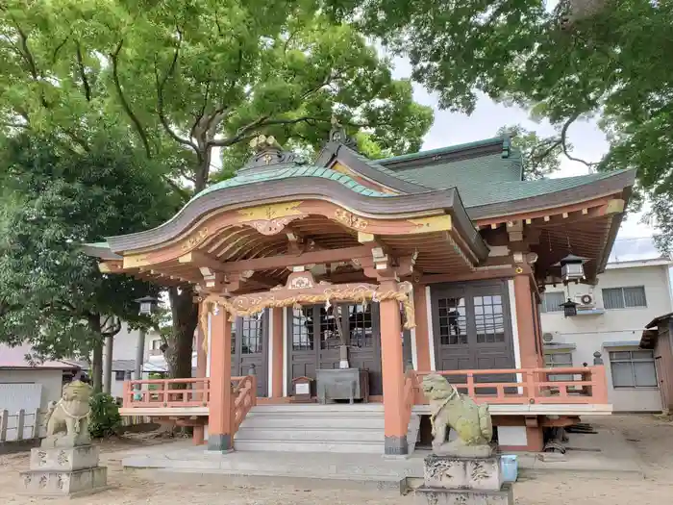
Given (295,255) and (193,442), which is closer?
(295,255)

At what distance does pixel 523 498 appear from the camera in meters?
6.12

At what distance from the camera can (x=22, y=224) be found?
1073 cm

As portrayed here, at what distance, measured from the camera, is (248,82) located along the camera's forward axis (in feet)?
49.3

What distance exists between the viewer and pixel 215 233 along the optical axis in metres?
8.23

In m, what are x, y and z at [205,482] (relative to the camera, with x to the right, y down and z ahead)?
(-1.89, 3.30, 7.66)

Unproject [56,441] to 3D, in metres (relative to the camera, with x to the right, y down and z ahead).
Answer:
(-3.77, 2.54, 7.17)

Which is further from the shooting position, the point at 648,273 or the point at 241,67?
the point at 648,273

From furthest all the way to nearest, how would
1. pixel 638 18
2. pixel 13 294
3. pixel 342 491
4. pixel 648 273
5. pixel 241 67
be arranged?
pixel 648 273 → pixel 241 67 → pixel 13 294 → pixel 638 18 → pixel 342 491

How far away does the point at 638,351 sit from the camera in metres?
21.7

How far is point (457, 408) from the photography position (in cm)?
547

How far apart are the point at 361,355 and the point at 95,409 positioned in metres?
7.26

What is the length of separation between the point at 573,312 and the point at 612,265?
10.3 meters

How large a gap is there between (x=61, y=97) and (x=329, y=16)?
6.95 meters

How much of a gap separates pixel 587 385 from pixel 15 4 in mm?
11920

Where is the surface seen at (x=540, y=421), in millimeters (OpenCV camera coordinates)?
(3318, 2748, 8648)

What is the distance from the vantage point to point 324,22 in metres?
14.2

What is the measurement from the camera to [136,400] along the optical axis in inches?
428

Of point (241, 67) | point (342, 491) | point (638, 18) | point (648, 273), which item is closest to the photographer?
point (342, 491)

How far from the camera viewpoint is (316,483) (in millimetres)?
7234

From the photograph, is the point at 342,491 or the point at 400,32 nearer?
the point at 342,491

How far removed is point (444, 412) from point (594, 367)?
3.46 m

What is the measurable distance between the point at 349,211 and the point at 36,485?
5517 millimetres
